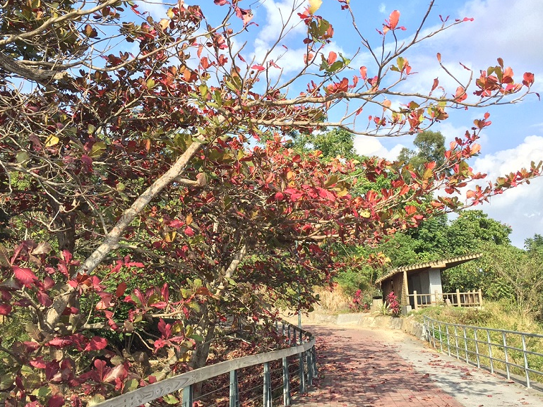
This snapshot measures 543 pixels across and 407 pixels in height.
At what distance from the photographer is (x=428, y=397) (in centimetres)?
912

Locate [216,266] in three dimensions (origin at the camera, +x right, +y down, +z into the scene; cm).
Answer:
(-73, 83, 649)

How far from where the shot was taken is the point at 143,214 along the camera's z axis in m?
6.31

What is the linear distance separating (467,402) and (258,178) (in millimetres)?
6109

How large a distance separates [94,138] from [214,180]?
1275 mm

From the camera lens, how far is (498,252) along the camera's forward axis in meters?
35.4

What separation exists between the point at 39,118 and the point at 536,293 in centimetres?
3098

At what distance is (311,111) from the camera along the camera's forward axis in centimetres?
509

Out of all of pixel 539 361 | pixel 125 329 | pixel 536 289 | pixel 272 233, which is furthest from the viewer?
pixel 536 289

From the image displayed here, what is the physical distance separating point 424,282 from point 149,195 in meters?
33.1

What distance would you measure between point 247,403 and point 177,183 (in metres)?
7.26

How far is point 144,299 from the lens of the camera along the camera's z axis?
426 cm

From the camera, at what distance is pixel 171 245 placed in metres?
5.64

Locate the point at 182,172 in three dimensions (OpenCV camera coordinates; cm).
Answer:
(-86, -30, 475)

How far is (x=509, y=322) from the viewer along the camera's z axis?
22.9m

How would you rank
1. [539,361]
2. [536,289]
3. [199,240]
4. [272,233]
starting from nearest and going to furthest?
[199,240]
[272,233]
[539,361]
[536,289]

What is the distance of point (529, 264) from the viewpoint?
99.4ft

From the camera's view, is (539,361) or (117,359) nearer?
(117,359)

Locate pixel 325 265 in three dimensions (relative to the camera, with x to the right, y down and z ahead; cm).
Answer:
(93, 106, 831)

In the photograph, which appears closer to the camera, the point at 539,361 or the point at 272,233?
the point at 272,233

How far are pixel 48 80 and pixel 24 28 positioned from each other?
39.5 inches

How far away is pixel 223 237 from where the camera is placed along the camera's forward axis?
777 cm

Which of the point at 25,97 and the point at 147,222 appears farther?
the point at 147,222
